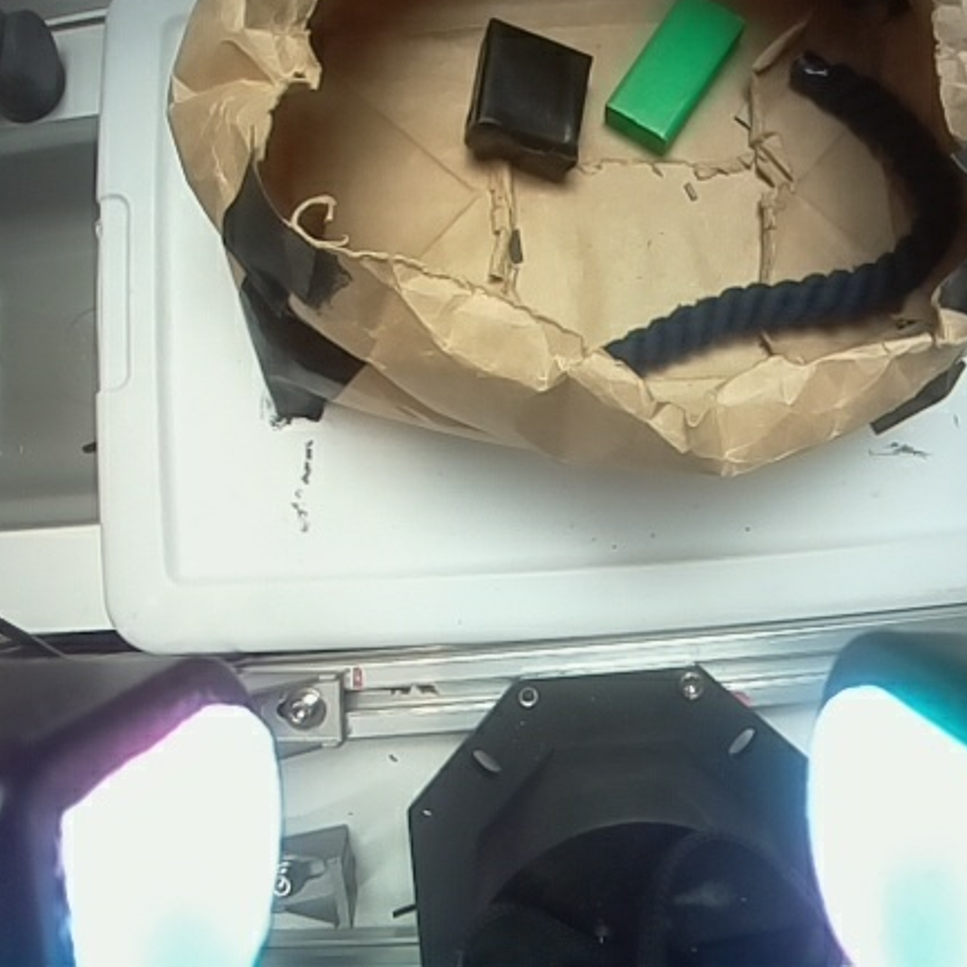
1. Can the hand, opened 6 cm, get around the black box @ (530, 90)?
Yes.
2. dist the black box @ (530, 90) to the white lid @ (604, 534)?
Around 173 mm.
